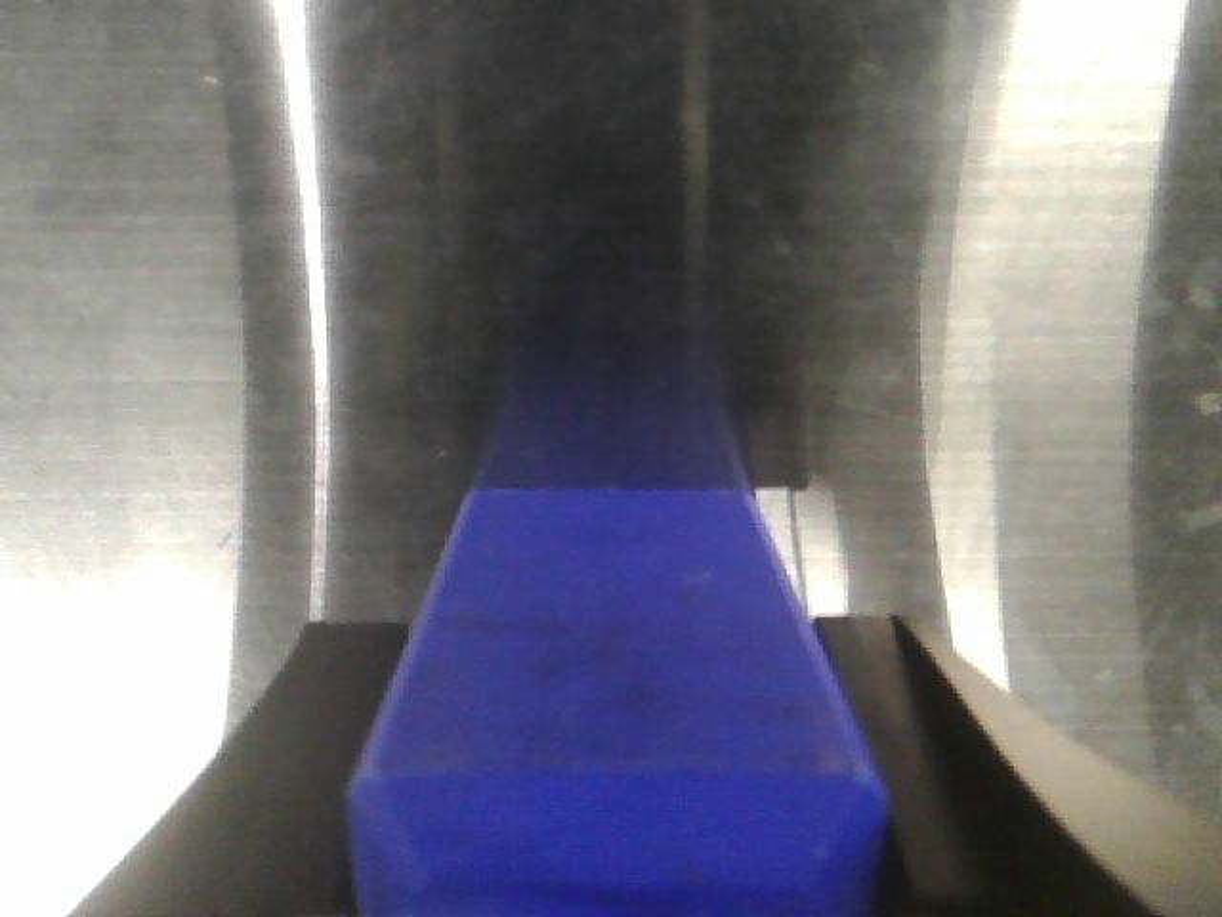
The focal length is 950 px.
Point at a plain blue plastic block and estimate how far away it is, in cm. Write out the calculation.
Position in the image: (617, 730)
Opposite edges: (384, 703), (844, 703)
Apparent size = 844 - 384 = 460 px
True size ≈ 3.8 cm
Distance = focal length · true size / apparent size = 950 · 3.8 / 460 = 7.8 cm
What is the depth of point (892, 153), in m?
0.133
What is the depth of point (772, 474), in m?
0.146
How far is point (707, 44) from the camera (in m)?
0.129
